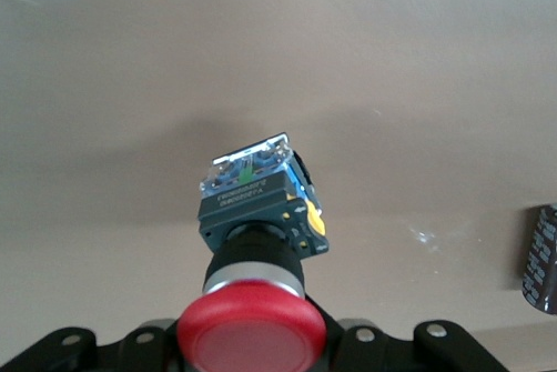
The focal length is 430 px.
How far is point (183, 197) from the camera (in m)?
0.234
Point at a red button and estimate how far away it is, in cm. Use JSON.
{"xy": [250, 332], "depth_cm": 10.3}
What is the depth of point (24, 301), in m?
0.251
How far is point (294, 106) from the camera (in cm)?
22.0
